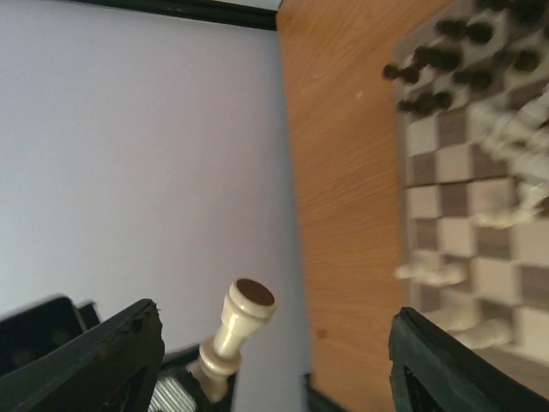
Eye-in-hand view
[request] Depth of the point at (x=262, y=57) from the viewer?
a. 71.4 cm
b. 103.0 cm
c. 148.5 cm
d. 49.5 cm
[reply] a. 71.4 cm
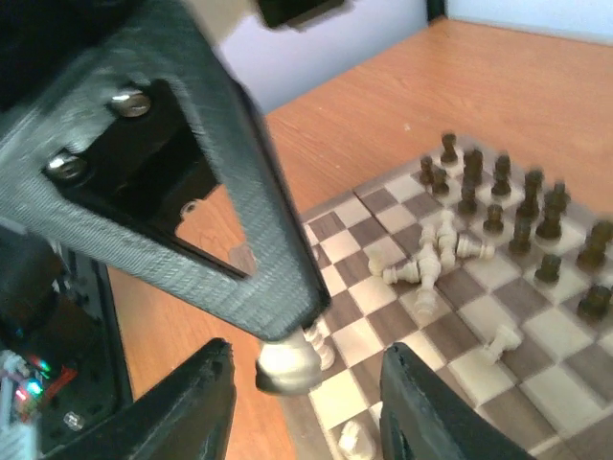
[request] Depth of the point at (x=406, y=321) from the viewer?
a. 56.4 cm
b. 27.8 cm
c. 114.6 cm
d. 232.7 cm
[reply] b. 27.8 cm
